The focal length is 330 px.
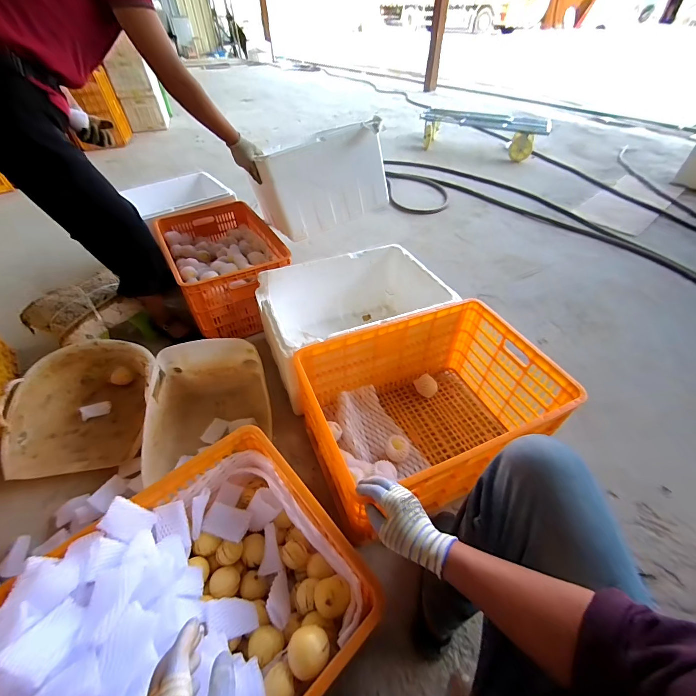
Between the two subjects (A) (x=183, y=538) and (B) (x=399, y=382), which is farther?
(B) (x=399, y=382)

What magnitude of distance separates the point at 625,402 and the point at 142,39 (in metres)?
1.970

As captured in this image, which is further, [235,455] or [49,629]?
[235,455]

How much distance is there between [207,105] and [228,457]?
1097 millimetres

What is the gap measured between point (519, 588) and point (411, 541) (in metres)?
0.141

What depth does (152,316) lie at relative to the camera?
51.16 inches

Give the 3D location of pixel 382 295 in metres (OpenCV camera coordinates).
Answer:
(0.145, -0.221, 1.382)

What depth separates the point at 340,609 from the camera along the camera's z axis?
1.693ft

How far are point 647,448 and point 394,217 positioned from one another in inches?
64.36

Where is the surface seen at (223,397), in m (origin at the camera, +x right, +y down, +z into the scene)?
(-0.421, 0.168, 1.104)

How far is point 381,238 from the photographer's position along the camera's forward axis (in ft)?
6.356

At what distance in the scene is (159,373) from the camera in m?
1.025

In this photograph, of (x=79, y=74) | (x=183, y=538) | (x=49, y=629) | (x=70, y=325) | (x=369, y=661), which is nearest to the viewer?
(x=49, y=629)

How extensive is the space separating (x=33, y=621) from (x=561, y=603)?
65.8 cm

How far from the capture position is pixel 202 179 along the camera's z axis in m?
1.790

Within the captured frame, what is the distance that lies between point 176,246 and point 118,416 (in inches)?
29.87

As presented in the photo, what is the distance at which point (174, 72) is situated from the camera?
0.964m

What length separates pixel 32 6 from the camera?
29.06 inches

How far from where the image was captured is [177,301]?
1350mm

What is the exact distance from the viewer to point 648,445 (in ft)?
3.959

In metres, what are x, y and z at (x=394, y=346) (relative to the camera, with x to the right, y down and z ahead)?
(0.138, -0.005, 0.978)

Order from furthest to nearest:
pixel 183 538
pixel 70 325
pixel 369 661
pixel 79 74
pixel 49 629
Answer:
pixel 70 325
pixel 79 74
pixel 369 661
pixel 183 538
pixel 49 629

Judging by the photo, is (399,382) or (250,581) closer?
(250,581)
